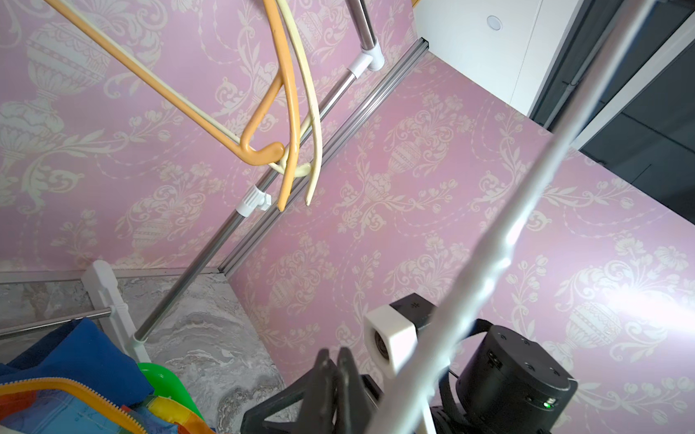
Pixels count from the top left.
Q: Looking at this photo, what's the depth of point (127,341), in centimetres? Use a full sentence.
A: The z-distance from the camera to point (127,341) is 51.3cm.
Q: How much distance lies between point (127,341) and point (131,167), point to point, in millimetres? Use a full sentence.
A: Point (127,341) and point (131,167) are 308mm apart.
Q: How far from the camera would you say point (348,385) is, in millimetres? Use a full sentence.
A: Point (348,385) is at a depth of 77mm.
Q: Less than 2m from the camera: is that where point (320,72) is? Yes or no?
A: yes
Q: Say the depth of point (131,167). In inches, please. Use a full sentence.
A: The distance from the camera to point (131,167) is 20.1in.
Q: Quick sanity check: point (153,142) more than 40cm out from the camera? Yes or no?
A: yes
